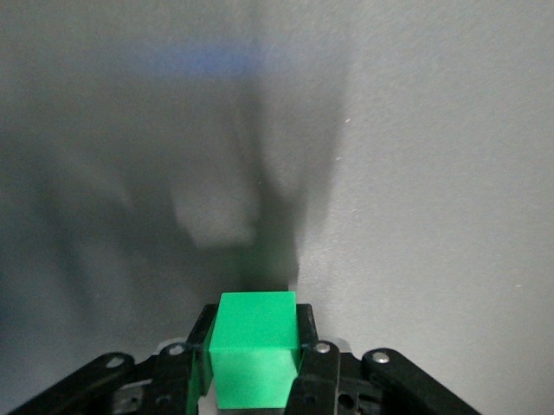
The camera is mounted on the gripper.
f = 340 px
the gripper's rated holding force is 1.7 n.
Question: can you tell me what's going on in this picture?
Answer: a black gripper has a bright green block between its jaws, in front of a plain grey surface with dark shadows on it.

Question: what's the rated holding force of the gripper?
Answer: the gripper's rated holding force is 1.7 n.

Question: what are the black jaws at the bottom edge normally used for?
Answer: gripping and holding things

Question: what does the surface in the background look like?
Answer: it's a plain, smooth grey surface with some shadows across it.

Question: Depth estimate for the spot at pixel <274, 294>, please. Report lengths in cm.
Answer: 15.4

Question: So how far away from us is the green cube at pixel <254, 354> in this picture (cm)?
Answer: 12.9

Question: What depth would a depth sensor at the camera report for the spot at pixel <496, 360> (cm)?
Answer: 20.5

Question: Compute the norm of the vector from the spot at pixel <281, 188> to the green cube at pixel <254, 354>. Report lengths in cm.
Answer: 6.7

